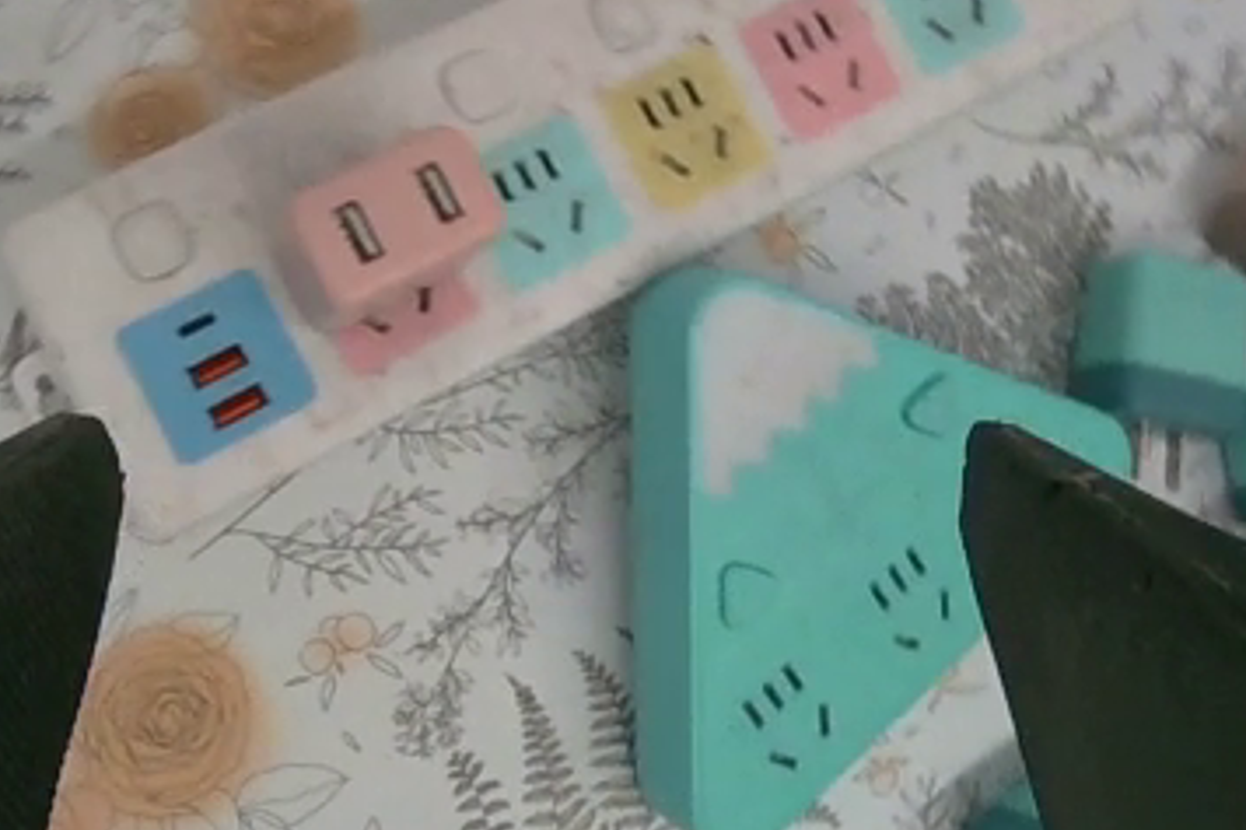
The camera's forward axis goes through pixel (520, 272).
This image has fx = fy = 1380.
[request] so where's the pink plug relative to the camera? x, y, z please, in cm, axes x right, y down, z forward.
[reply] (-2.6, -0.9, 27.1)
